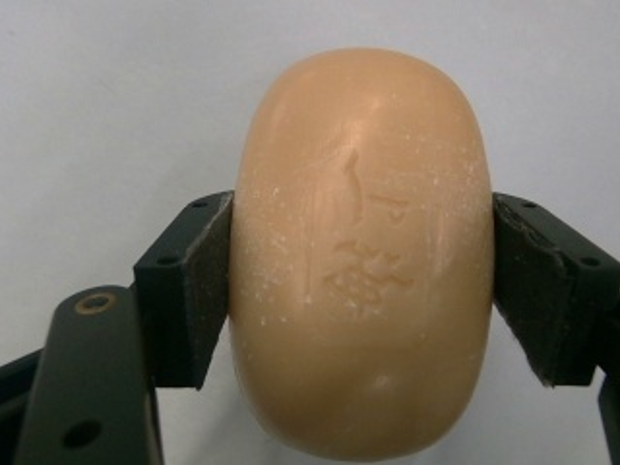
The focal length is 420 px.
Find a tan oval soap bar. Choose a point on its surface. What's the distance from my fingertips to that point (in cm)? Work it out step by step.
Where the fingertips would meet: at (352, 214), depth ≈ 10.8 cm
Tan oval soap bar: at (363, 225), depth ≈ 7.6 cm
Forward = object depth - fingertip depth = 7.6 - 10.8 = -3.2 cm
Right of the fingertips ≈ 0.1 cm
Down from the fingertips ≈ 0.3 cm
Distance = sqrt(forward^2 + right^2 + down^2) = sqrt((-3.2)^2 + 0.1^2 + 0.3^2) = 3.2 cm
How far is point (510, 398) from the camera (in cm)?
13.6
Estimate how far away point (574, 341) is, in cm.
7.3
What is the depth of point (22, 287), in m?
0.136
